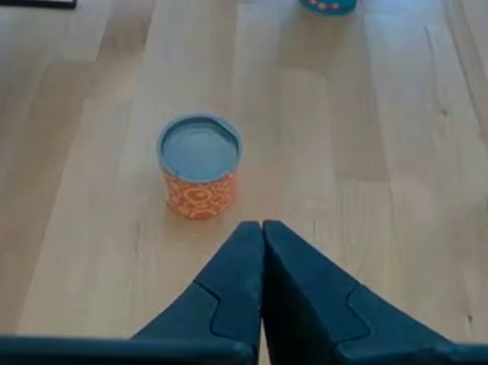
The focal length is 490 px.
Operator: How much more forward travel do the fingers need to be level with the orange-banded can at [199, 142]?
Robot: 0.272 m.
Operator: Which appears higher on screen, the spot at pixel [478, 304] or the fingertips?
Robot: The fingertips.
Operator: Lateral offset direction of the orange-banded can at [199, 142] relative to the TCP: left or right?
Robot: Left.
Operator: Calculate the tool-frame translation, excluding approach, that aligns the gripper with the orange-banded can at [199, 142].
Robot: Left 0.021 m, down 0.066 m.
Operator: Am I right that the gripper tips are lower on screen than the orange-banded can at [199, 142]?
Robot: Yes.
